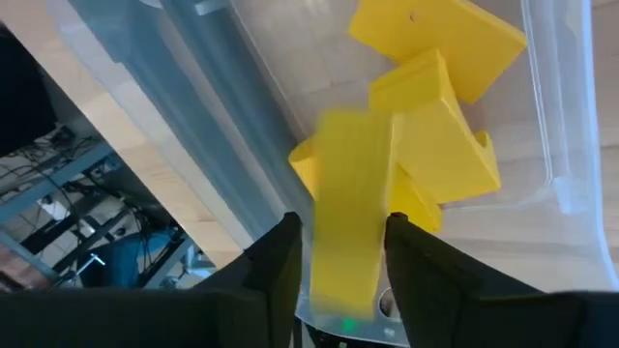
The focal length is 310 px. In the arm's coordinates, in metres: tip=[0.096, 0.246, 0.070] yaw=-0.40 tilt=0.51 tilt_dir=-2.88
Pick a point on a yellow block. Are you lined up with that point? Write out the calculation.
Yellow block: at (349, 214)
Spot straight below the gripper: (341, 231)
Offset right in the picture ≈ 0.002 m
Offset up in the picture ≈ 0.011 m
Picture right, in the arm's axes = (cos(yaw), sin(yaw)) = (cos(-0.40), sin(-0.40)) = (0.921, -0.389)
Picture up, in the arm's axes = (-sin(yaw), cos(yaw)) = (0.389, 0.921)
Move = offset right * picture right + offset up * picture up = 0.002 * (0.921, -0.389) + 0.011 * (0.389, 0.921) = (0.006, 0.009) m
New position = tip + move = (0.096, 0.246) + (0.006, 0.009) = (0.102, 0.255) m
Length of the move = sqrt(0.006^2 + 0.009^2) = 0.011 m
Lined up (within 0.02 m)? 0.011 < 0.02, so yes
